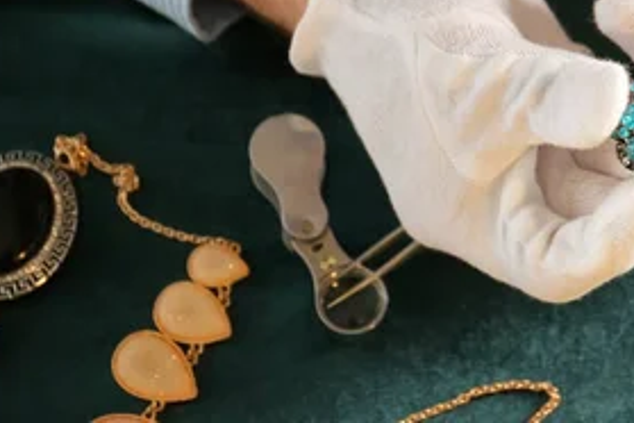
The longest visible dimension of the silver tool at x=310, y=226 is 8 centimeters.
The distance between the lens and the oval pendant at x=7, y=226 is 72 centimeters.
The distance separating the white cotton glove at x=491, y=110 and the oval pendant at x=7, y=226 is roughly 19 centimeters.
